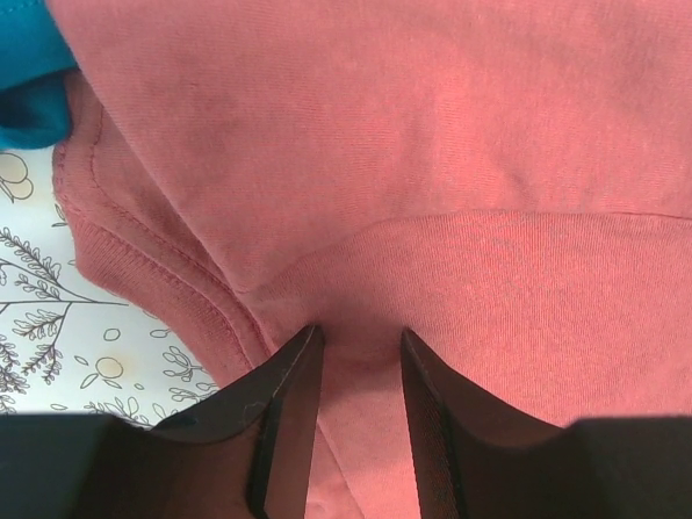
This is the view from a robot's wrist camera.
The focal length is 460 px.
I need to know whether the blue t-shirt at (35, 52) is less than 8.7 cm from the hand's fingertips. nope
